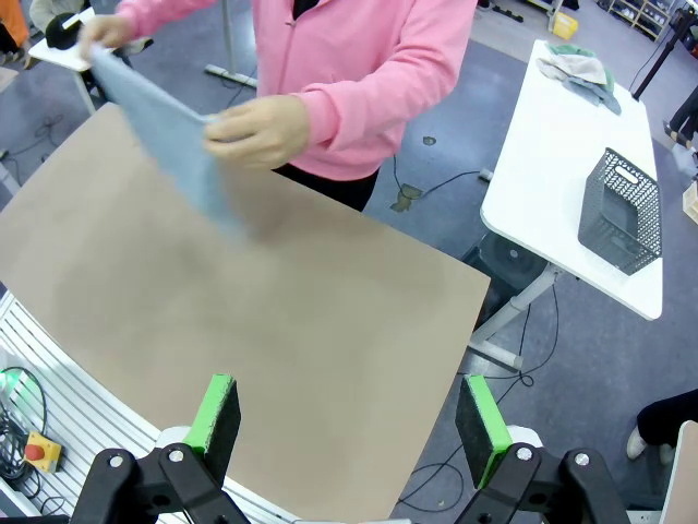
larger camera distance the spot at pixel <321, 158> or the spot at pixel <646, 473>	the spot at pixel <646, 473>
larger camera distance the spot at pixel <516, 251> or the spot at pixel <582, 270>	the spot at pixel <516, 251>
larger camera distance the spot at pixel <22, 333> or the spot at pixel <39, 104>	the spot at pixel <39, 104>
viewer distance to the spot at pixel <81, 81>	1.3 meters
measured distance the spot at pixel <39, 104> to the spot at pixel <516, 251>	3.4 meters
